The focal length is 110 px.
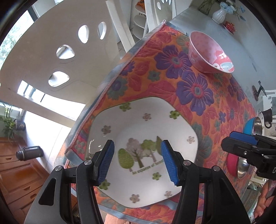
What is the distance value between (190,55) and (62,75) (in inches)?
12.21

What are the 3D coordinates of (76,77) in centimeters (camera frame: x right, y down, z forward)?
(-15.0, -9.4, 21.7)

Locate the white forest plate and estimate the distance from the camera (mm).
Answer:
(143, 151), 172 mm

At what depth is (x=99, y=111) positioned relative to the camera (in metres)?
0.186

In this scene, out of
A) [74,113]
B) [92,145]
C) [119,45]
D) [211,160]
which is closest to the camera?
[92,145]

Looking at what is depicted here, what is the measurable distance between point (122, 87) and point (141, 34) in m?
1.030

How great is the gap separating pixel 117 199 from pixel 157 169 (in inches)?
3.46

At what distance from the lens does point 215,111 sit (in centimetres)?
21.7

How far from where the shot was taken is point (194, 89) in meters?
0.216

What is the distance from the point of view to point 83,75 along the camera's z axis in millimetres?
235

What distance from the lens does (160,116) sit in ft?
0.565

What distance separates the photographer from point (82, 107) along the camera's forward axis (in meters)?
0.276

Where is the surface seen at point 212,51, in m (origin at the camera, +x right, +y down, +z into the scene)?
(0.225, -0.193, 0.213)

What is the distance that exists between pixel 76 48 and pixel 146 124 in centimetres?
22.6

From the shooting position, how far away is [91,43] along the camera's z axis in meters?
0.202

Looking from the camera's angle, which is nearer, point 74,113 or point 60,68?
point 60,68

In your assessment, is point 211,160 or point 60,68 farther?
point 211,160

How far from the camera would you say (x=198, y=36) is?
19.3cm
